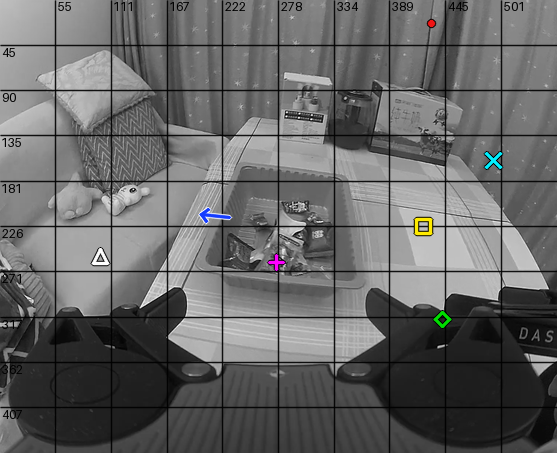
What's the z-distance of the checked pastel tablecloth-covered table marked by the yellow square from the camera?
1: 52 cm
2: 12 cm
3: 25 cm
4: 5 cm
1
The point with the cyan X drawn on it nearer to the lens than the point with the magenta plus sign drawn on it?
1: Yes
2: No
2
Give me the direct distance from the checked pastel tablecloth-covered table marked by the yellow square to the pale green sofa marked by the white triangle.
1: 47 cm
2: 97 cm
2
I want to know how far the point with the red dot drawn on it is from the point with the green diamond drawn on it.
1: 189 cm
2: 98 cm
2
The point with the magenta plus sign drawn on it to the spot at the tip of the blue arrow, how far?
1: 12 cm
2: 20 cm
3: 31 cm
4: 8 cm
2
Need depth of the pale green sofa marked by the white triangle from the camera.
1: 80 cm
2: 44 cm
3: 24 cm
1
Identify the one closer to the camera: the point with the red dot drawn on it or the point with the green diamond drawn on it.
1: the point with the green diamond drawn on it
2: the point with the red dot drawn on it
1
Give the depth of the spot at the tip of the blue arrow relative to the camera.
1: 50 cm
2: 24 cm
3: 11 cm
1
